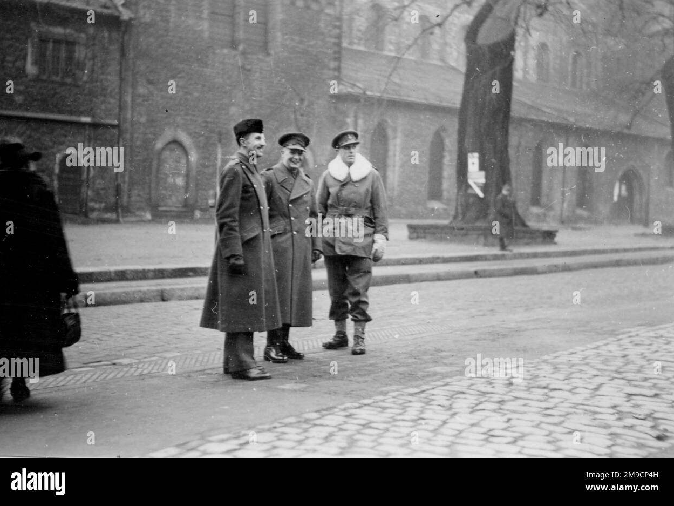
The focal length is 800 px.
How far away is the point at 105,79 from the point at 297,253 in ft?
68.0

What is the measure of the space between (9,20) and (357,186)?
783 inches

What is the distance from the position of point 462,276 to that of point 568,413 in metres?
10.2

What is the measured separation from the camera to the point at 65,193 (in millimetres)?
24771

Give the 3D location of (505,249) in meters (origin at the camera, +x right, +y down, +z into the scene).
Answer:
(4.21, -0.08, 19.83)

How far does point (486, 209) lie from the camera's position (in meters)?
22.7

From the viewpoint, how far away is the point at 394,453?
13.9 feet

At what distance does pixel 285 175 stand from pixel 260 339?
206 cm

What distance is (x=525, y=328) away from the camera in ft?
29.5

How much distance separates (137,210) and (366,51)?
12740mm

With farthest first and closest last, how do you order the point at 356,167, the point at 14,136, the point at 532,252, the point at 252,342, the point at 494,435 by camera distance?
1. the point at 14,136
2. the point at 532,252
3. the point at 356,167
4. the point at 252,342
5. the point at 494,435

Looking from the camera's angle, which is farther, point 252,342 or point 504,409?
point 252,342

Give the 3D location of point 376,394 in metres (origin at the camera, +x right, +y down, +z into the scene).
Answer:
(0.29, 1.02, 5.75)

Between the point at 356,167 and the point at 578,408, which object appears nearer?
the point at 578,408

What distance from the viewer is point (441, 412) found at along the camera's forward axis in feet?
17.0

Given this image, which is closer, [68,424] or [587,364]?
[68,424]

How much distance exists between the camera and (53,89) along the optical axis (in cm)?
2441

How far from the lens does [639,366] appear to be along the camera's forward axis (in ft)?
22.5

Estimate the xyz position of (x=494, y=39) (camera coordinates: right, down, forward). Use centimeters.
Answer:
(437, -591, 2208)

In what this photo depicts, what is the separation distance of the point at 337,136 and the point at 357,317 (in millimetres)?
1778

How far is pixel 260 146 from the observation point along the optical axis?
6404mm

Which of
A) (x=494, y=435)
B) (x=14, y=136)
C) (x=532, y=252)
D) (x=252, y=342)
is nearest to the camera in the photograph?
(x=494, y=435)

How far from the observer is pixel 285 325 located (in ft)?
23.7
